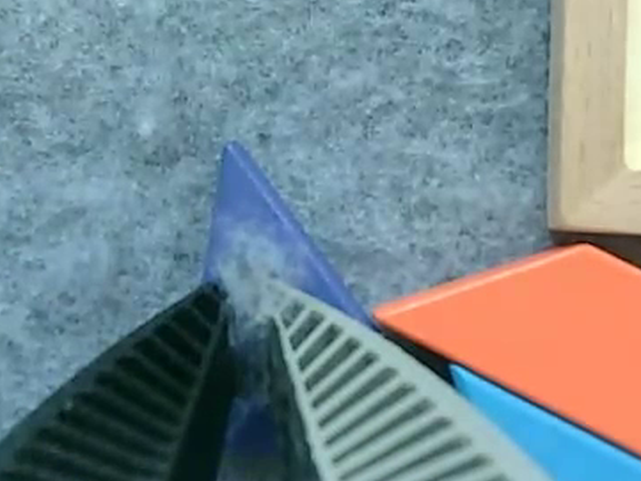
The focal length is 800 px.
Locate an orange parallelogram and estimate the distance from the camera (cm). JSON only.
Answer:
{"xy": [622, 346], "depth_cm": 12.1}

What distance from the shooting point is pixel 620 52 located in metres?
0.121

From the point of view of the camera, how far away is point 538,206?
13.0 centimetres

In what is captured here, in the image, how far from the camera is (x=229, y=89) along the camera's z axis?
0.132m

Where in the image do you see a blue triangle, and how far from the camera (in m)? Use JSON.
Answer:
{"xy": [270, 242], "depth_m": 0.125}

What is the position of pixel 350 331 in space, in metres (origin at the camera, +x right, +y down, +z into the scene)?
(0.004, 0.012, 0.111)

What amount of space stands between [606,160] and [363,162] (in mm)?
37

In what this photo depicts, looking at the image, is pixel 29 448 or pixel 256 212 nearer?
pixel 29 448

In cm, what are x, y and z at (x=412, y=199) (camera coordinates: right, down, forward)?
(1.5, -0.7, 13.1)

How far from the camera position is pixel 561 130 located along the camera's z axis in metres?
0.121

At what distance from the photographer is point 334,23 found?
0.131m

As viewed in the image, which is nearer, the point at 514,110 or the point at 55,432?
the point at 55,432

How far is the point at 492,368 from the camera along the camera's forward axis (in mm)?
122

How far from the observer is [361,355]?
0.106 m

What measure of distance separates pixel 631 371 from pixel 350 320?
0.043 meters

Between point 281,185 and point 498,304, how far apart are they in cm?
3.9

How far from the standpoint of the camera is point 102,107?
5.24 inches

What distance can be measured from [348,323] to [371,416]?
0.019 m
